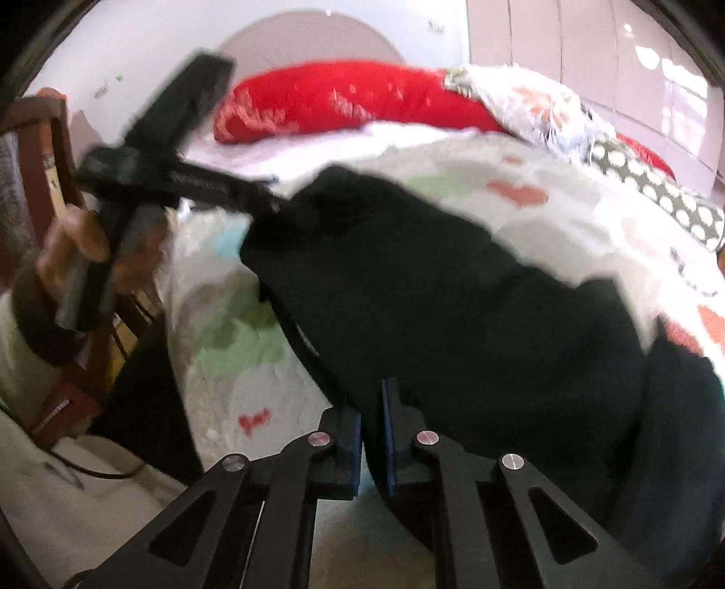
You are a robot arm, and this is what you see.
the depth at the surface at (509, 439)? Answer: 10.5 cm.
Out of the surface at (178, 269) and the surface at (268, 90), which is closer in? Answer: The surface at (178, 269).
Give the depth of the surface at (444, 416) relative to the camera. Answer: 11.4 cm.
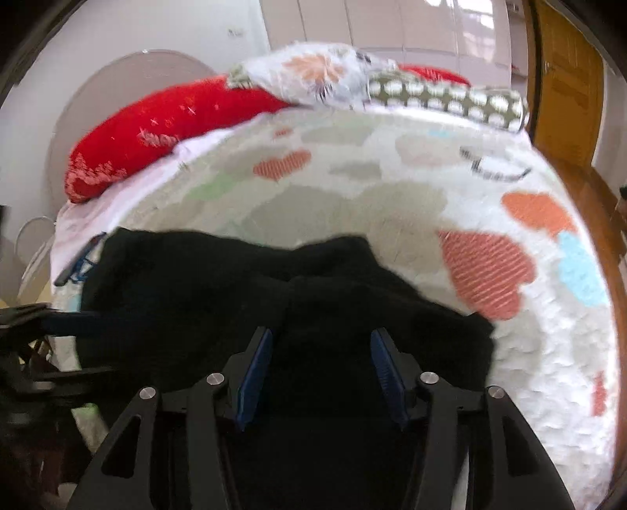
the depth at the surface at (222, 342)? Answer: 13.4 cm.
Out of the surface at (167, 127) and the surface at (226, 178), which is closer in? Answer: The surface at (226, 178).
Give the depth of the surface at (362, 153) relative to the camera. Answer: 30.8 cm.
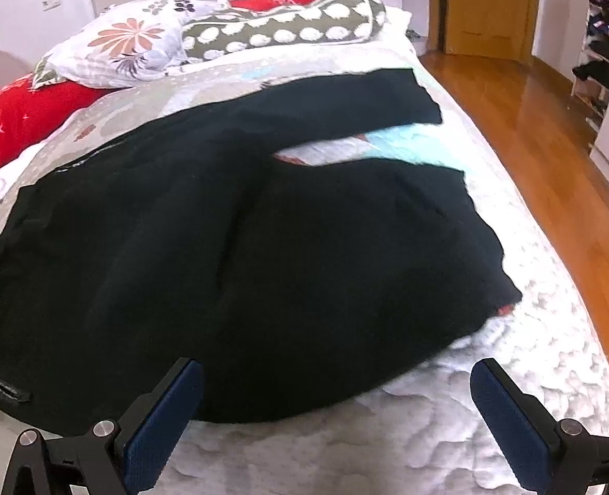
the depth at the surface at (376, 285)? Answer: 15.0 cm.
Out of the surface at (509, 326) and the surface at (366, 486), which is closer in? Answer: The surface at (366, 486).
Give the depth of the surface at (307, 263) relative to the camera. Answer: 16.6 cm.
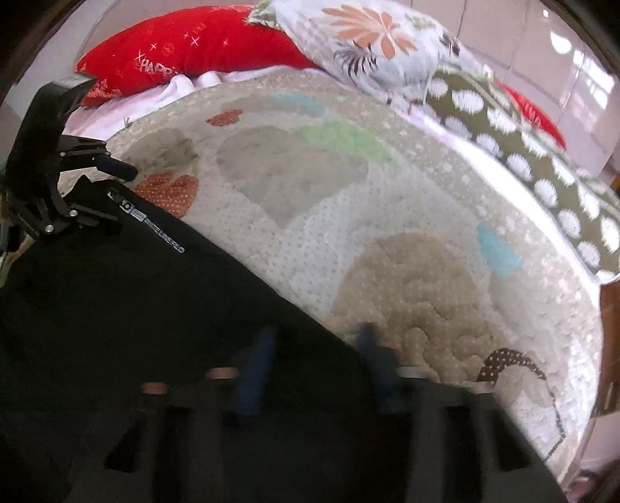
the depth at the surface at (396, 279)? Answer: 12.9 cm.
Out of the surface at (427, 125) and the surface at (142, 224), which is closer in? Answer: The surface at (142, 224).
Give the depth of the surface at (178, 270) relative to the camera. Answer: 12.7 cm.
